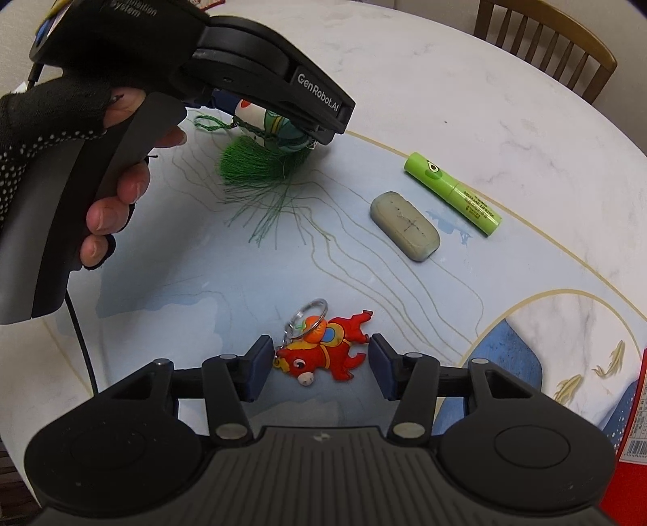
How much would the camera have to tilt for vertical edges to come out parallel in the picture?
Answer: Around 68°
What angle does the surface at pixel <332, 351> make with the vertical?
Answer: Around 84°
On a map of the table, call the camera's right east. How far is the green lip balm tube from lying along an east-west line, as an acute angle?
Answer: Around 44°
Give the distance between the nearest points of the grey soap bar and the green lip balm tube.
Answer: Around 2.6 centimeters
